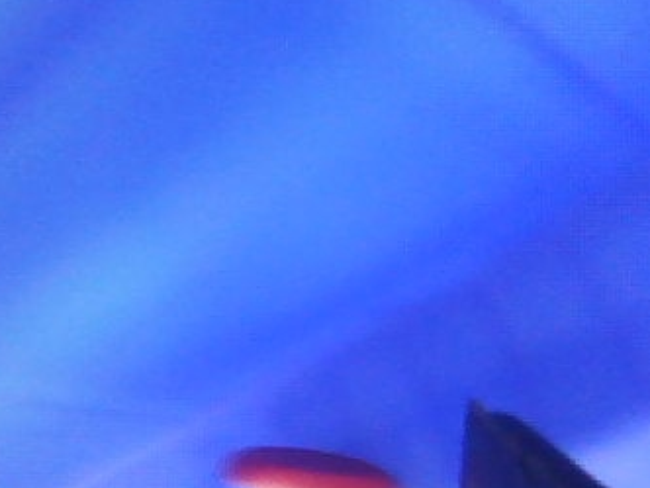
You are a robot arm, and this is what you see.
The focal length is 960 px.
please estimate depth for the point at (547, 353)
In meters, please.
~0.221 meters
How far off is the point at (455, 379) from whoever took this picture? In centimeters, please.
~23.2 centimeters
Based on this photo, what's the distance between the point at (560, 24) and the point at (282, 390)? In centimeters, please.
~13.3 centimeters
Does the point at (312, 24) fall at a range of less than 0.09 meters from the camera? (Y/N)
N
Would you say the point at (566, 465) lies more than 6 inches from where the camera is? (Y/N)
N
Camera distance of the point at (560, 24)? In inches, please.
~5.8 inches
